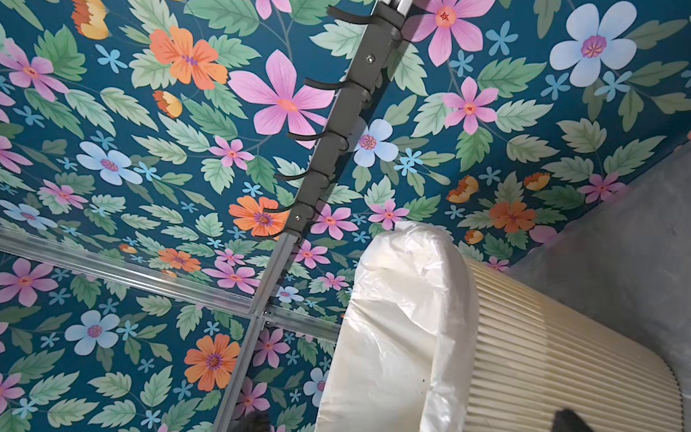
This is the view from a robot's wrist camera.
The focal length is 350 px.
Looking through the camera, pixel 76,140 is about 609 millimetres away.
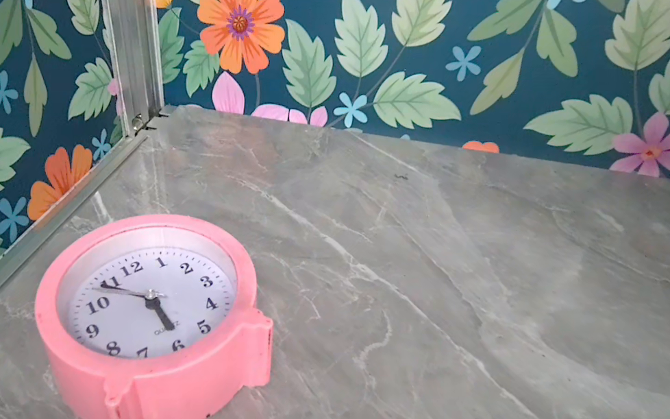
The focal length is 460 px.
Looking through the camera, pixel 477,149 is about 467 millimetres away.
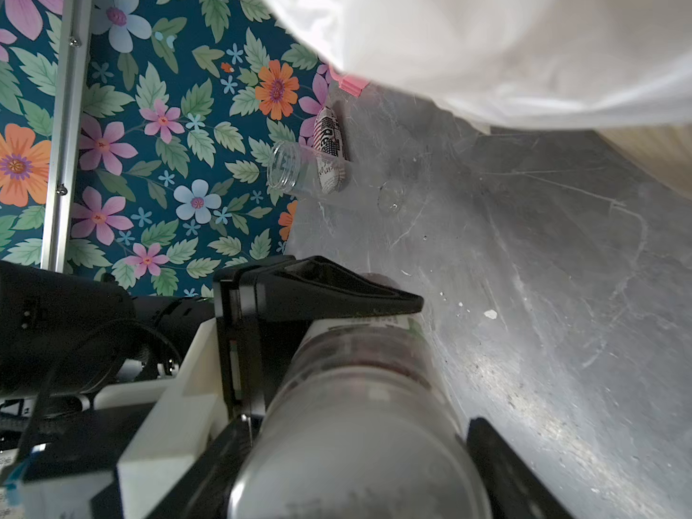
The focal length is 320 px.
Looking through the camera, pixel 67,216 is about 536 millimetres away.
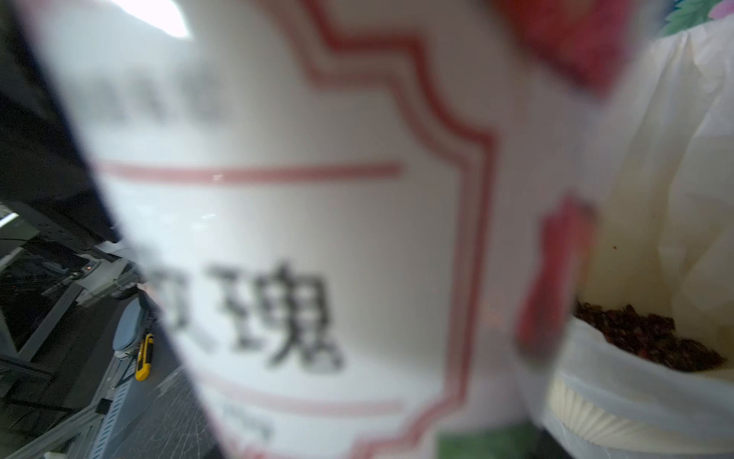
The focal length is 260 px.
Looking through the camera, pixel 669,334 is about 304 millimetres away.
